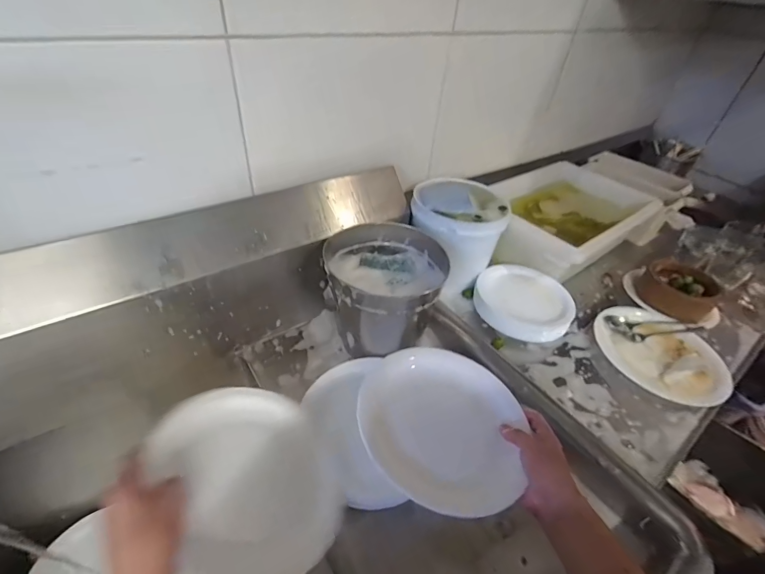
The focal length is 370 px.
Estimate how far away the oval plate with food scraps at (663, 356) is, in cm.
69.2
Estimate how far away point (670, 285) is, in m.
0.757
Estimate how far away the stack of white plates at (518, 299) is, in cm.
73.4
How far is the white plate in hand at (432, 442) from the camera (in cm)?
48.4
